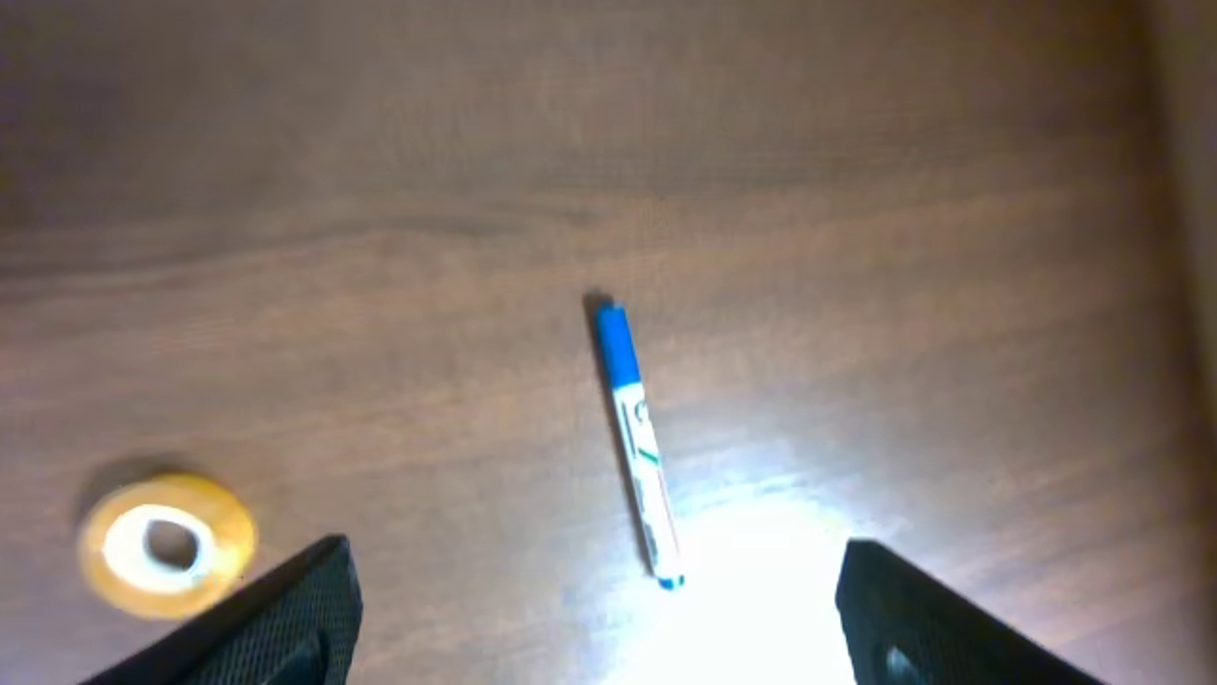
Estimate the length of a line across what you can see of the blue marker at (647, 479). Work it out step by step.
True size: about 14.1 cm
Opposite edges: (607, 304), (672, 588)
Size in pixels = sqrt((672 - 607)^2 + (588 - 304)^2) = 291 px
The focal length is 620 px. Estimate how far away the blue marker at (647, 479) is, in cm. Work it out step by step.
Distance from the camera = focal length * true size / size in pixels = 620 * 14.1 / 291 = 30.0 cm
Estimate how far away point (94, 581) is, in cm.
24.4
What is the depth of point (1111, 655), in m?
0.366
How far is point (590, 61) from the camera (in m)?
0.307
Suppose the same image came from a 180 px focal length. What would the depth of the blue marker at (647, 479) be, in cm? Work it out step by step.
Distance from the camera = focal length * true size / size in pixels = 180 * 14.1 / 291 = 8.7 cm
